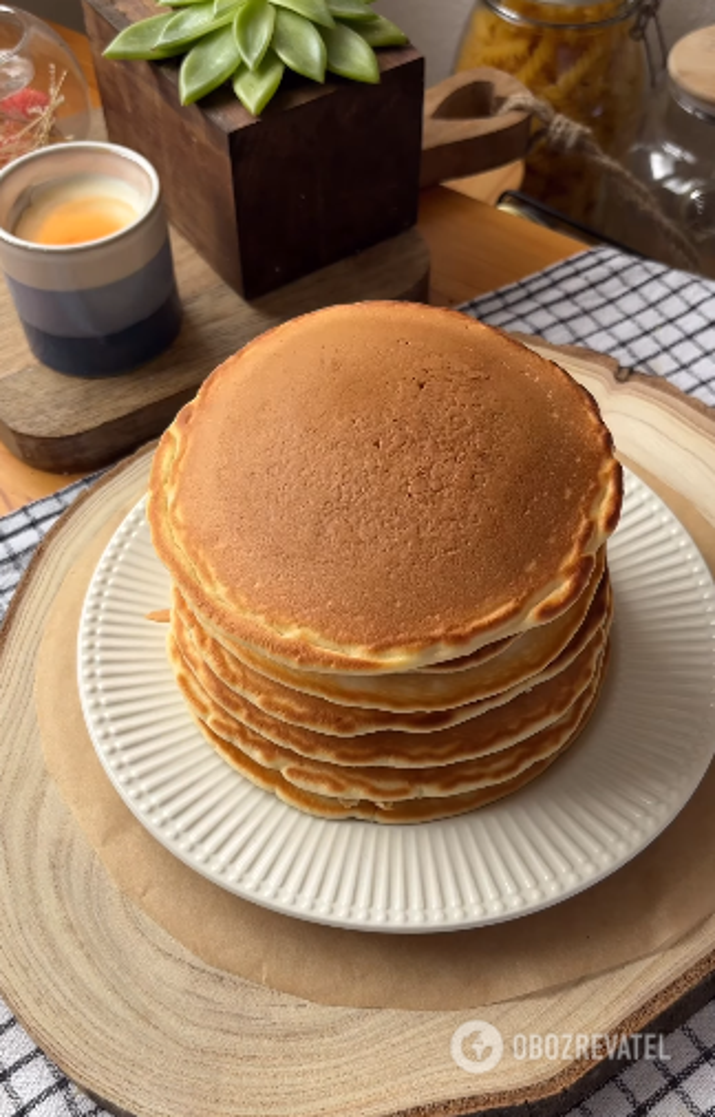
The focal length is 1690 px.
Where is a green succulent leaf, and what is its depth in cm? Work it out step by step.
Location: (208, 65)
Edge pixels: (182, 102), (232, 29)
Size in pixels = √((232 - 182)² + (102 - 29)²) = 88 px
Physical size ≈ 3.4 cm
Depth = focal length · physical size / size in pixels = 1690 · 3.4 / 88 = 65.3 cm
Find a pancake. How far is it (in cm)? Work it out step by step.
Location: (382, 488)
Edge pixels: (148, 511), (616, 471)
Size in pixels = √((616 - 148)² + (511 - 471)²) = 470 px
Physical size ≈ 14.4 cm
Depth = focal length · physical size / size in pixels = 1690 · 14.4 / 470 = 51.8 cm
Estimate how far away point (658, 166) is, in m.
0.813
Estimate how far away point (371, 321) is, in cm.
55.6
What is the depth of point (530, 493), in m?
0.516
